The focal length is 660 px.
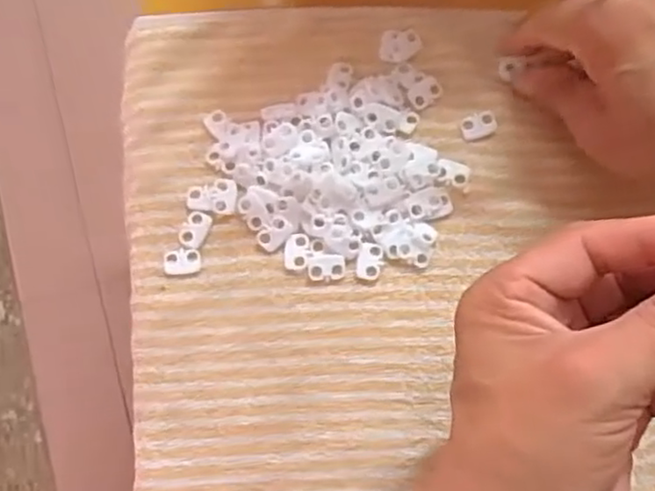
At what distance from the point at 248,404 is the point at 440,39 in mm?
213

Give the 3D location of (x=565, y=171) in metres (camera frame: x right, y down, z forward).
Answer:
(0.119, -0.037, 0.331)

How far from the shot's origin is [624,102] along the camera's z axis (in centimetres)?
27.4

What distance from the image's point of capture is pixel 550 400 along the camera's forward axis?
0.192 meters

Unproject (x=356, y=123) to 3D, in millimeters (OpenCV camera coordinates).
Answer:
(15, -63, 340)

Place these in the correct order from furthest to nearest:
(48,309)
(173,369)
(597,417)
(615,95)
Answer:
(48,309) → (173,369) → (615,95) → (597,417)

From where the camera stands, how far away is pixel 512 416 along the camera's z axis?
7.78 inches

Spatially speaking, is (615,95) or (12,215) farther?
(12,215)

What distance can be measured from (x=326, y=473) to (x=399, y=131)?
0.173m

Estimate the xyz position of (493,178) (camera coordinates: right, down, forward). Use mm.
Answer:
(85, -34, 338)

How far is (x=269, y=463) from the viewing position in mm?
310

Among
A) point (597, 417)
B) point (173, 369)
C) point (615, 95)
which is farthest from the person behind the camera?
point (173, 369)

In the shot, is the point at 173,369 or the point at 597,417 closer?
the point at 597,417

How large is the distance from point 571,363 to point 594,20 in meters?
0.156

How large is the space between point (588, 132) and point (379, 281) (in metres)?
0.118

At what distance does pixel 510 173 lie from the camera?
0.338 metres

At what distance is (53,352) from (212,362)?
59.3cm

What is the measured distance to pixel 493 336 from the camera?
221mm

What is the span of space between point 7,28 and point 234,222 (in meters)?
0.783

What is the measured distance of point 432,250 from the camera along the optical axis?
0.329 meters

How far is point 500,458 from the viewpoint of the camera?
0.645 ft

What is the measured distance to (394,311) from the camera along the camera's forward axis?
12.85 inches

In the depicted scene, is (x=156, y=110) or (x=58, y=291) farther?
(x=58, y=291)
